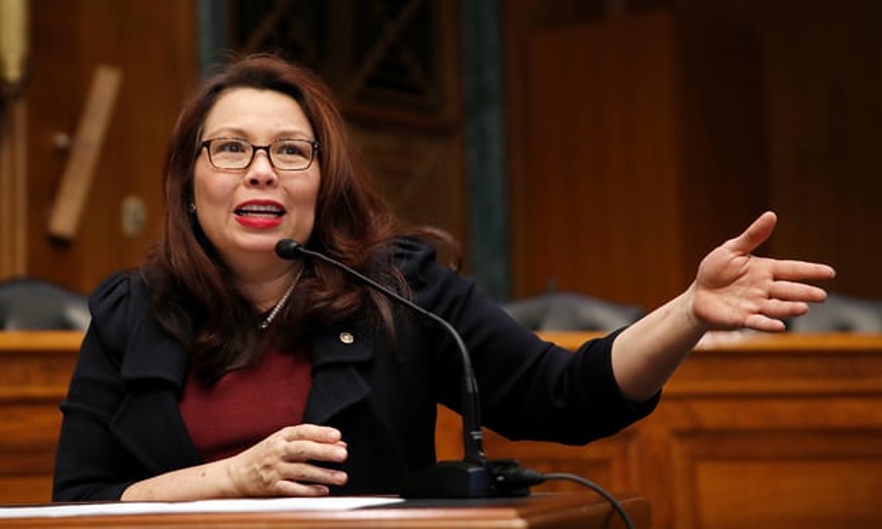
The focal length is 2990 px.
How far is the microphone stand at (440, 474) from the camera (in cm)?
314.1
